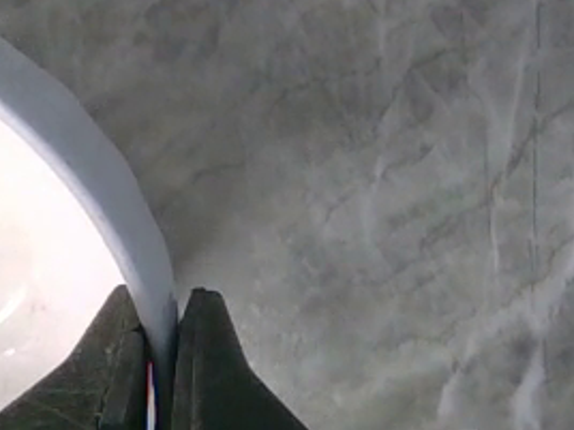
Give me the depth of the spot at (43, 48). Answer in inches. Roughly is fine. 7
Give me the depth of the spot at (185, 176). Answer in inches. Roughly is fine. 7
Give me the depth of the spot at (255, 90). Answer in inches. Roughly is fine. 7
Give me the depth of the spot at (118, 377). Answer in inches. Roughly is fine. 4
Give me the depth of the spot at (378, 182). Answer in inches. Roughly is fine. 7
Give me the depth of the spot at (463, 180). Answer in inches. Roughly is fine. 7
